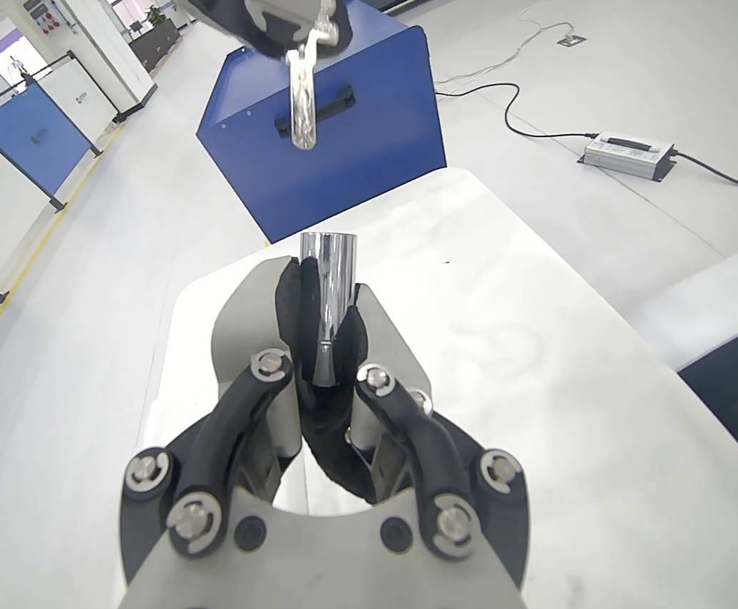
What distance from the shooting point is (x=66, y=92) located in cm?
382.7

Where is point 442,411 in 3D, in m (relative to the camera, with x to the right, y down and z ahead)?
(0.077, 0.112, 0.373)

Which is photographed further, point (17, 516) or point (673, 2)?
point (673, 2)

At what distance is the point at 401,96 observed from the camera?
0.57 m

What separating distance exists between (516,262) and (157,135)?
4618mm

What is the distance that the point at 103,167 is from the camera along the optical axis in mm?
3693

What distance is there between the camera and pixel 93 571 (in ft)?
3.06

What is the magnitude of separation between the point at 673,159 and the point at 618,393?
1406mm

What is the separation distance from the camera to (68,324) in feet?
6.01

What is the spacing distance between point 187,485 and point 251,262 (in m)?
0.61

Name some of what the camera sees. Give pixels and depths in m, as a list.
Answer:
- white table (497, 353): 0.394 m
- key (302, 106): 0.105 m
- blue box (328, 146): 0.603 m

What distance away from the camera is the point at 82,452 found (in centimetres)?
122.5

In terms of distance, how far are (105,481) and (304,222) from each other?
4.029 feet

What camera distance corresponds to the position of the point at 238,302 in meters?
0.10

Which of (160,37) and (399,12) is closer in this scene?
(399,12)

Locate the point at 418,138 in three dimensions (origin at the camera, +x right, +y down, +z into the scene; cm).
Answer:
(9.4, -30.9, 63.6)

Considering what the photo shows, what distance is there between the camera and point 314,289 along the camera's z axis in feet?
0.35

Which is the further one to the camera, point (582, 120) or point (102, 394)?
point (582, 120)
